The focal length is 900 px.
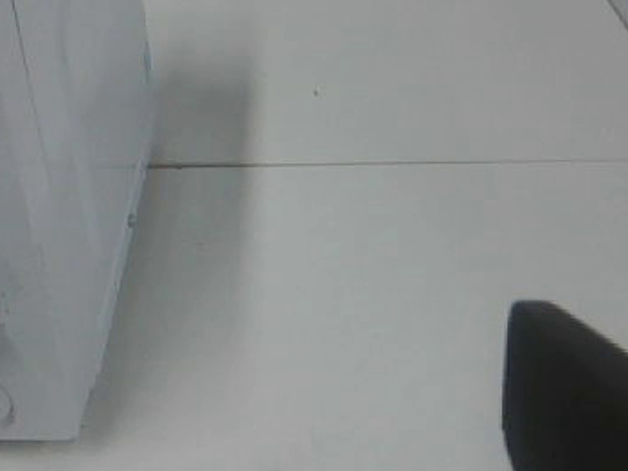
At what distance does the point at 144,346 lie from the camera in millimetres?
487

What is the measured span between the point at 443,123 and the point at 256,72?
15.4cm

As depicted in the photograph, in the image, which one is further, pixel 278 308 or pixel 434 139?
pixel 434 139

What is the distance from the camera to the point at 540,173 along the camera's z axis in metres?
0.604

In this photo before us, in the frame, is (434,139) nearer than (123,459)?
No

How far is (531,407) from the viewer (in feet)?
0.396

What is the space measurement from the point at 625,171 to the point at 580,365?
529 mm

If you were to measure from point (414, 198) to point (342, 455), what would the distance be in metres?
0.197

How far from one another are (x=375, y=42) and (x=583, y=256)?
279mm

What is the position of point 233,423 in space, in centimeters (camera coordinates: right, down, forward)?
(-4.0, 9.2, 45.3)

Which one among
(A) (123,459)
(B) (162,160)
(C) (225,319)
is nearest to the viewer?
(A) (123,459)

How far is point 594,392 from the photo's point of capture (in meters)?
0.105

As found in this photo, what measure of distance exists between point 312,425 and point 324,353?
4.6 centimetres

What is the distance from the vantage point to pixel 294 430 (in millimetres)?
449

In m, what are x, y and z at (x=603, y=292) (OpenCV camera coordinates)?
(0.158, 0.030, 0.522)

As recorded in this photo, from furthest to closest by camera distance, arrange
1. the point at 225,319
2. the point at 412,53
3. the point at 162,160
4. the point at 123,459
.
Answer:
1. the point at 412,53
2. the point at 162,160
3. the point at 225,319
4. the point at 123,459

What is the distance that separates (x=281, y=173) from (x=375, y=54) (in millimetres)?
174

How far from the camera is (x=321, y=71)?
2.295 ft

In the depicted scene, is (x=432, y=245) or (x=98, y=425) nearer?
(x=98, y=425)

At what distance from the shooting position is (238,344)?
49.0cm

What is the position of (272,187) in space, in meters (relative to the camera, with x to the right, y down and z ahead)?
(-0.027, -0.031, 0.589)

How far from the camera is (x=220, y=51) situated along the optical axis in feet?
2.377

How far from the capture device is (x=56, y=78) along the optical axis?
37.7cm
